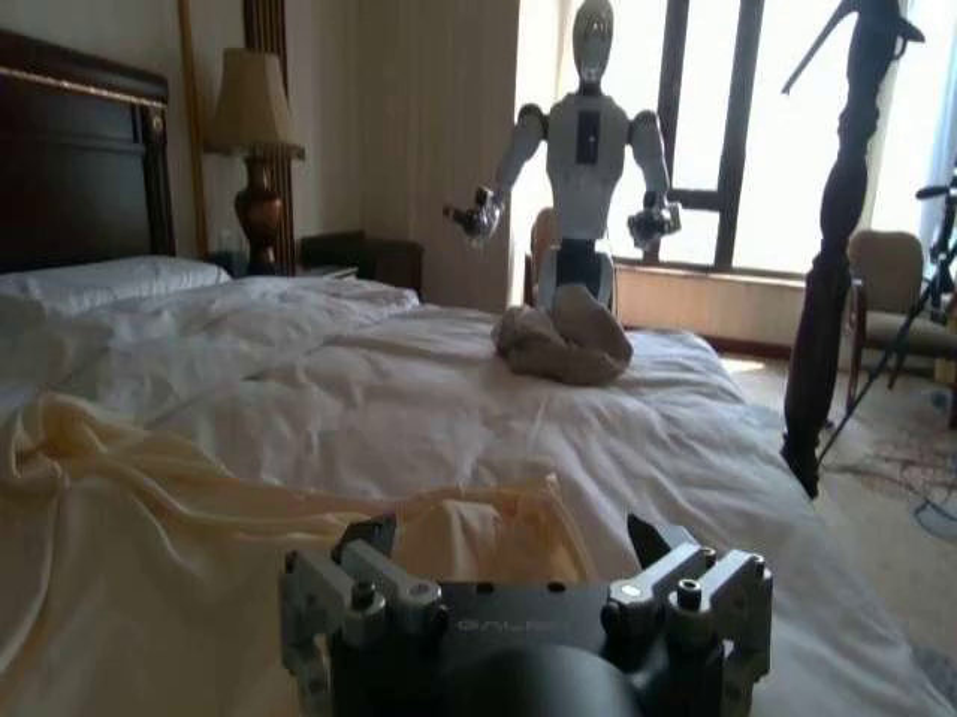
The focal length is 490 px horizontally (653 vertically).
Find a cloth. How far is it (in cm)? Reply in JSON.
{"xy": [536, 350], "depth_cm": 116.7}
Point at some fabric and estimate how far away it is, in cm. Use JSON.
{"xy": [344, 389], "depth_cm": 98.4}
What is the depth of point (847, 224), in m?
1.06
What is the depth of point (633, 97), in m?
4.15
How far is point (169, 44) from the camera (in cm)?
199.2
